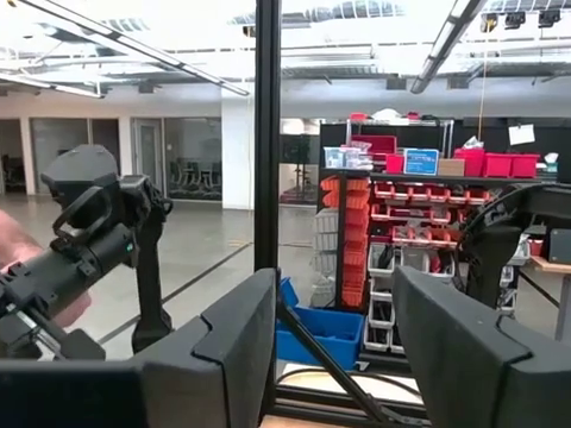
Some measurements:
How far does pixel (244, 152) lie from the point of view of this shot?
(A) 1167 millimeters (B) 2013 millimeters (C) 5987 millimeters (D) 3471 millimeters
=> C
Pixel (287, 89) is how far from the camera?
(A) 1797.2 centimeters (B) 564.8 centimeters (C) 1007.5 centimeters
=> B
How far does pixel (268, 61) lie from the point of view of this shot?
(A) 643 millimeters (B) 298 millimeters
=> A
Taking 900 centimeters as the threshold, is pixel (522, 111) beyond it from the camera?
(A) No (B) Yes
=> A
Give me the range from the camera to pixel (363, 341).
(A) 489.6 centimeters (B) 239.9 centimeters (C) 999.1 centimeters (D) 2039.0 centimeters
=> B
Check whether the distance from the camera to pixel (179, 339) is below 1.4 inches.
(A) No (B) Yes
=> A
